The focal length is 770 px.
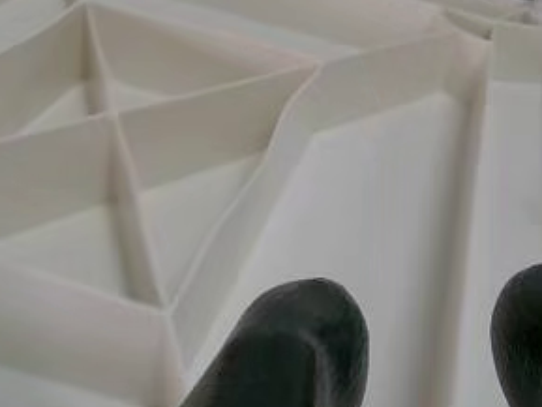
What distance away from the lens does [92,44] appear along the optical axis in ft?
0.857

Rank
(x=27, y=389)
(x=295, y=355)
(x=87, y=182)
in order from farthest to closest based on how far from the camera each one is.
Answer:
(x=87, y=182) → (x=27, y=389) → (x=295, y=355)

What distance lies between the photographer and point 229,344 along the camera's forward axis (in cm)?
8.1

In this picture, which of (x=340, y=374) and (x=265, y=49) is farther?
(x=265, y=49)

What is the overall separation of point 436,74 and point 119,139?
14.9cm

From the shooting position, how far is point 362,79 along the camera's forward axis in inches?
10.77

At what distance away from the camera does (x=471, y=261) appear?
209 mm

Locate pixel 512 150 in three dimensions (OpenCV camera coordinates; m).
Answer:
(0.085, -0.019, 0.264)

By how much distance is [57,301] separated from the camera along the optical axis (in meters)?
0.160

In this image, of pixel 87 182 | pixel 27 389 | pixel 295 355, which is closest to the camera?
pixel 295 355

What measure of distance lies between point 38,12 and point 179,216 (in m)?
0.148

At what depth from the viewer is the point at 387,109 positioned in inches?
11.49

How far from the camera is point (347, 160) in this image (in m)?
0.259

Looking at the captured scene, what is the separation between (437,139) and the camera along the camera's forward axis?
28.2cm

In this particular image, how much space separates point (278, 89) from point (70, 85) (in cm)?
7.0

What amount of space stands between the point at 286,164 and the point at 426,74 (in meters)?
0.093

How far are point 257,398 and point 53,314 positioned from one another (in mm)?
103

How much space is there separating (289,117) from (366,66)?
4.8 cm

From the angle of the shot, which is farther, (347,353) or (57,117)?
(57,117)

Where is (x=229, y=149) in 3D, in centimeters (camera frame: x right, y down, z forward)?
(-1.2, -1.6, 23.7)

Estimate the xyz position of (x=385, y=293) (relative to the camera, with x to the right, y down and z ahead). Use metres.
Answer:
(0.031, 0.024, 0.203)

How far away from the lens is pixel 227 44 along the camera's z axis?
10.13 inches
